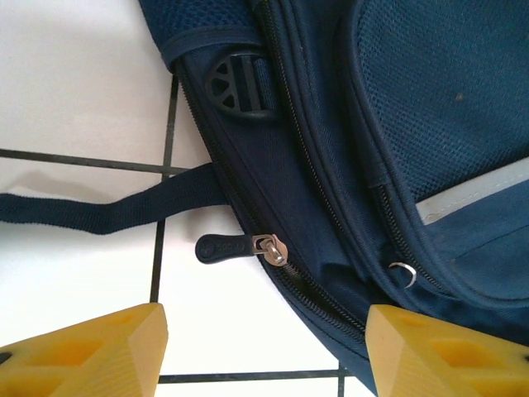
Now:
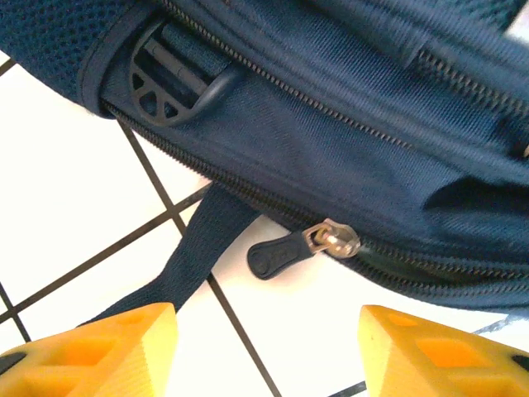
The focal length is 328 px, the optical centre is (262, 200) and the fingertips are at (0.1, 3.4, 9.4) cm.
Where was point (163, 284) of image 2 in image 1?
[114, 211]
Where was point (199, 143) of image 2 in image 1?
[227, 135]
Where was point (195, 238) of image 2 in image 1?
[165, 192]
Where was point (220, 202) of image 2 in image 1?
[204, 178]
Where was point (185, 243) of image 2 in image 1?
[154, 191]
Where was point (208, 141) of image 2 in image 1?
[234, 138]
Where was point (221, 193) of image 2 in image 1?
[210, 173]
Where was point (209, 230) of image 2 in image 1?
[181, 192]
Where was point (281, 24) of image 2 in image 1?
[326, 118]
